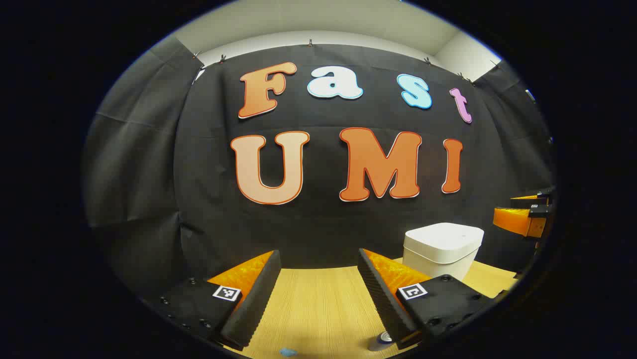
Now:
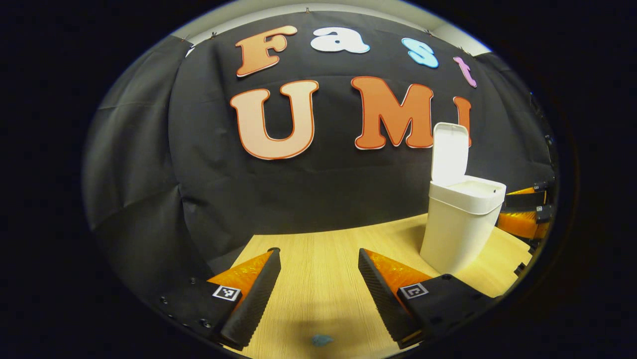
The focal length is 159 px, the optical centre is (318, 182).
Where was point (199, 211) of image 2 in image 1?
[195, 238]
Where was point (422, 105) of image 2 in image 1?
[409, 155]
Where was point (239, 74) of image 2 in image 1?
[240, 115]
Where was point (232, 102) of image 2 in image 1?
[232, 145]
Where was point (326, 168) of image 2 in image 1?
[311, 215]
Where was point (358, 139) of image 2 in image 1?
[342, 192]
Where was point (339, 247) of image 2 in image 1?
[317, 286]
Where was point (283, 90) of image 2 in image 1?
[278, 140]
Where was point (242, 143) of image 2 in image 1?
[239, 185]
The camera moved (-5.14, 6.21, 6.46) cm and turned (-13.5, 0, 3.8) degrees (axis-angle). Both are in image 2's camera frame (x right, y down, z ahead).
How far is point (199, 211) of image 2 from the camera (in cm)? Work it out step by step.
In image 1: (195, 238)
Lens distortion: too large to triangulate
Estimated depth: about 59.8 cm
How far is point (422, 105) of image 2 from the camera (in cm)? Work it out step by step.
In image 1: (409, 155)
Lens distortion: too large to triangulate
Estimated depth: about 48.2 cm
